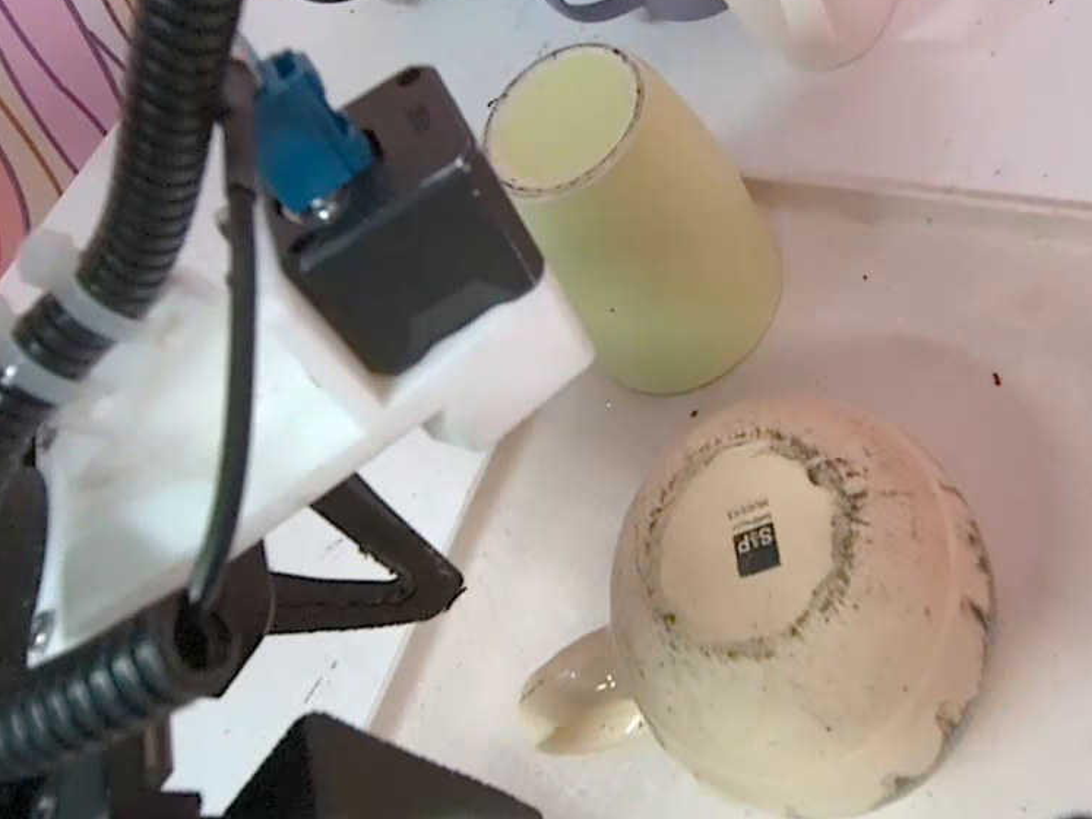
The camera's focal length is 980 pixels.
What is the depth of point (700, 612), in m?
0.231
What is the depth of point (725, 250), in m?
0.335
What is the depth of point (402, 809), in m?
0.167
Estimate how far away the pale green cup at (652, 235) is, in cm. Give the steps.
Physical size ≈ 12.2 cm
Edge pixels: (554, 51), (726, 373)
Size in pixels = sqrt((726 - 554)^2 + (373 - 51)^2) = 365 px
Depth = focal length * physical size / size in pixels = 980 * 12.2 / 365 = 32.8 cm
